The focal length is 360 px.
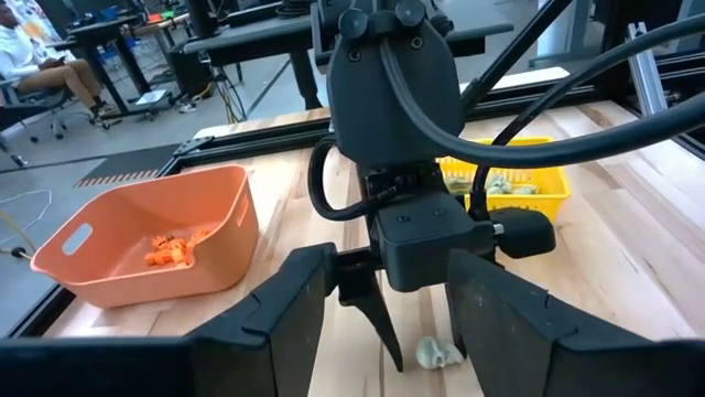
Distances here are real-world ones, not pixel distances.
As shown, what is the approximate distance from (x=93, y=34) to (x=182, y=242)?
416.0 cm

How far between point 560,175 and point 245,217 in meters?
0.315

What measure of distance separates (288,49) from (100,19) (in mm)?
3931

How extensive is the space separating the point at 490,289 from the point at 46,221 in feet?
10.350

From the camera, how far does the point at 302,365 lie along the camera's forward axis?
0.078m

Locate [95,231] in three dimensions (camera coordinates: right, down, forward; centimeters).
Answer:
(-30.6, 3.4, 41.6)

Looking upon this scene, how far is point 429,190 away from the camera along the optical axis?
20.1cm

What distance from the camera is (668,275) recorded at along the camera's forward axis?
0.287m

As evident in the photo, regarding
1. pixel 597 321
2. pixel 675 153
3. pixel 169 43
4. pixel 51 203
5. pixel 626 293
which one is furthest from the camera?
pixel 169 43

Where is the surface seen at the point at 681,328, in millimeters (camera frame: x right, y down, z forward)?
(232, 90, 252)

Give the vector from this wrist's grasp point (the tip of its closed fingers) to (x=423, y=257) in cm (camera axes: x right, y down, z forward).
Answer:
(2.2, 0.7, 6.0)

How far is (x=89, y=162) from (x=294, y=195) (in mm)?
3482

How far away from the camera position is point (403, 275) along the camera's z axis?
0.171 metres

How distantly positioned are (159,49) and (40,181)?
6.949 feet

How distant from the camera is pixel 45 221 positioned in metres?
2.406

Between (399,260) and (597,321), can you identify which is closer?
(597,321)

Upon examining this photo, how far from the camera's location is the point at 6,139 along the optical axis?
12.205 feet

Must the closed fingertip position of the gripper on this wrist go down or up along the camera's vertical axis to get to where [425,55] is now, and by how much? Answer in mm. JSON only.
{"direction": "up", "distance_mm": 83}

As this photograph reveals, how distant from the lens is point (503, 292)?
0.249 ft

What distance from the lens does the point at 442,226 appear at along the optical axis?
17.3 cm

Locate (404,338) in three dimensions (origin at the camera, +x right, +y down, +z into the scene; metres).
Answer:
(0.040, 0.110, 0.289)

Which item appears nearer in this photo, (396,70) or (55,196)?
(396,70)

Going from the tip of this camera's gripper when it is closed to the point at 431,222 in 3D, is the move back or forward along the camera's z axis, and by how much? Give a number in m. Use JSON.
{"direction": "forward", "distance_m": 0.069}

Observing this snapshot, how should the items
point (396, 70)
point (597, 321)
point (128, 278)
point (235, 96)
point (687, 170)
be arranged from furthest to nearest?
1. point (235, 96)
2. point (687, 170)
3. point (128, 278)
4. point (396, 70)
5. point (597, 321)

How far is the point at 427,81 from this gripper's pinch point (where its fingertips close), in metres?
0.089

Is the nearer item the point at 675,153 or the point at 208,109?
the point at 675,153

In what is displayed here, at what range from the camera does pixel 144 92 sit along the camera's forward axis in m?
4.066
